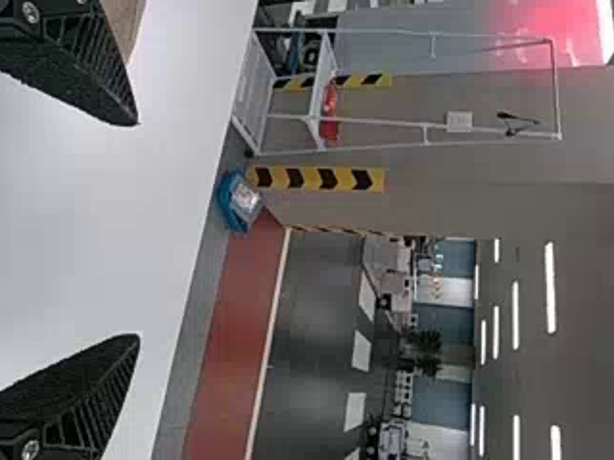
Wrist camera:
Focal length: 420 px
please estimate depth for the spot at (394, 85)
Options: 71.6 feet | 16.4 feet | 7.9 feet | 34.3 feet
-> 7.9 feet
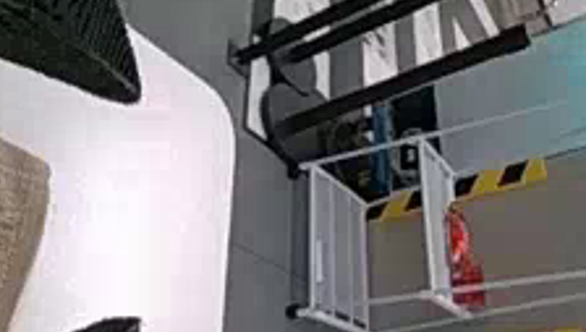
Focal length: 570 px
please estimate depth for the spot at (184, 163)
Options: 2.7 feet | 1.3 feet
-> 1.3 feet
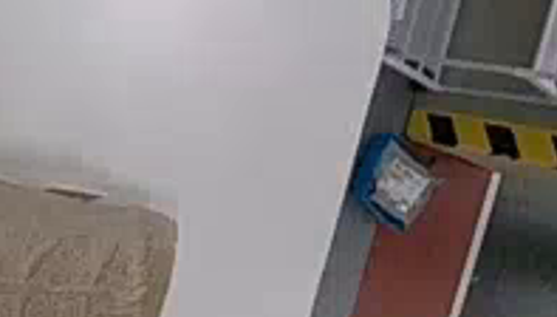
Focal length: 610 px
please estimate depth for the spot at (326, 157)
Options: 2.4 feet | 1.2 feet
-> 1.2 feet
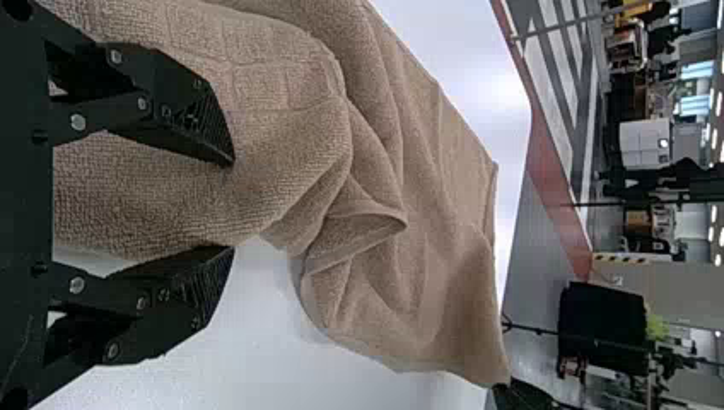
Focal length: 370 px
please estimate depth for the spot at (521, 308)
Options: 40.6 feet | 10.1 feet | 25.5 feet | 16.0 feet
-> 10.1 feet
